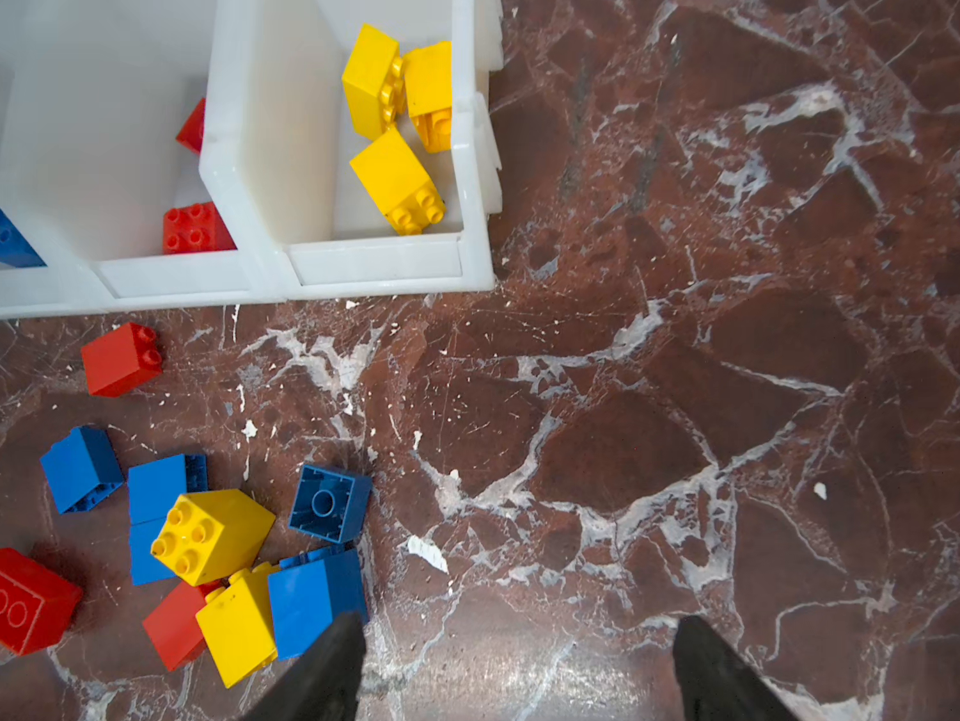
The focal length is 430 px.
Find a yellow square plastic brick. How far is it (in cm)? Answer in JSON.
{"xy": [215, 529], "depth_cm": 22.2}
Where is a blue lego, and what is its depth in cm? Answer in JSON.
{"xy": [83, 473], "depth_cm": 26.4}
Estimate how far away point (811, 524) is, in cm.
21.0
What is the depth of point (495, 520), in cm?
23.5
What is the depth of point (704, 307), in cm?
23.3
